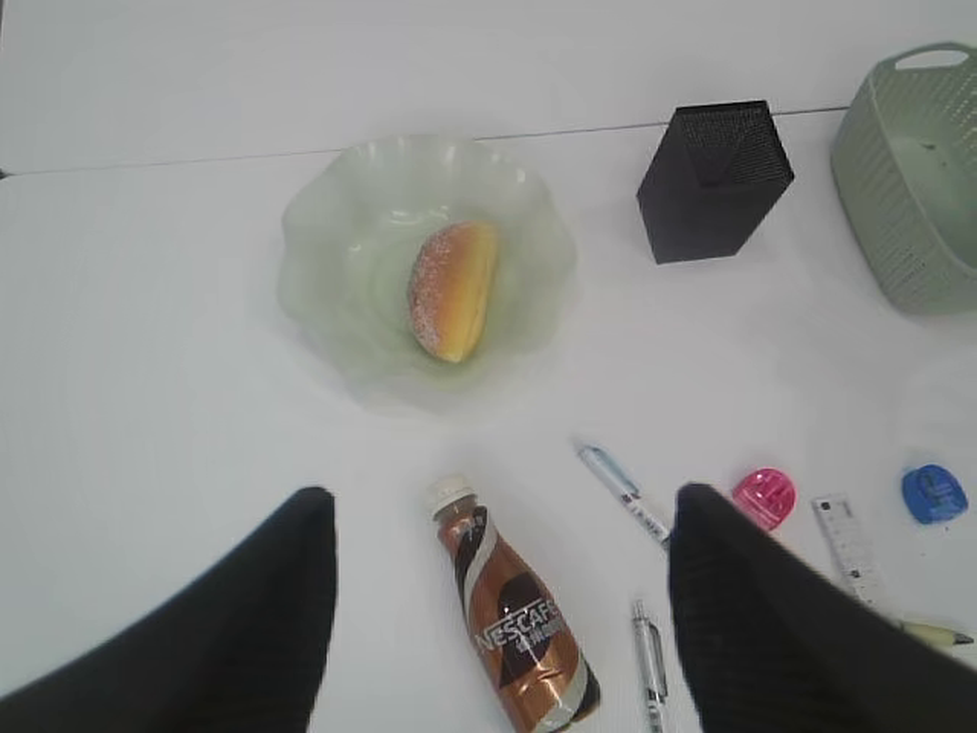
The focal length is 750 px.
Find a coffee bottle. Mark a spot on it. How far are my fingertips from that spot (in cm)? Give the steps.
Where the fingertips would meet: pixel (504, 539), depth ≈ 12.0 cm
Coffee bottle: pixel (512, 626), depth ≈ 45.2 cm
Forward = object depth - fingertip depth = 45.2 - 12.0 = 33.2 cm
Right of the fingertips ≈ 1.1 cm
Down from the fingertips ≈ 13.9 cm
Straight-line distance = √(forward² + right² + down²) = √(33.2² + 1.1² + 13.9²) = 36.0 cm
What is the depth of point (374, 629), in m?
0.49
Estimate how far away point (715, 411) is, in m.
0.58
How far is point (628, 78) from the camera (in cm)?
70.9
